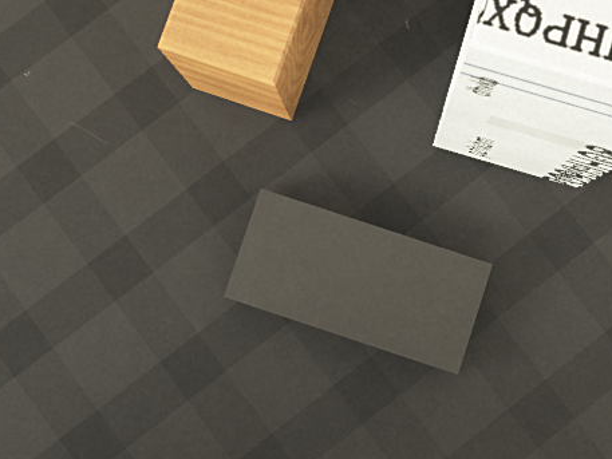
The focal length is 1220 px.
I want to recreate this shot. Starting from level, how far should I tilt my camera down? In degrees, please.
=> 85
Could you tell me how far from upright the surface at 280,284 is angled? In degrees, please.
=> 90
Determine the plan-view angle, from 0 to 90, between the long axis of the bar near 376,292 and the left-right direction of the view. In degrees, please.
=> 18
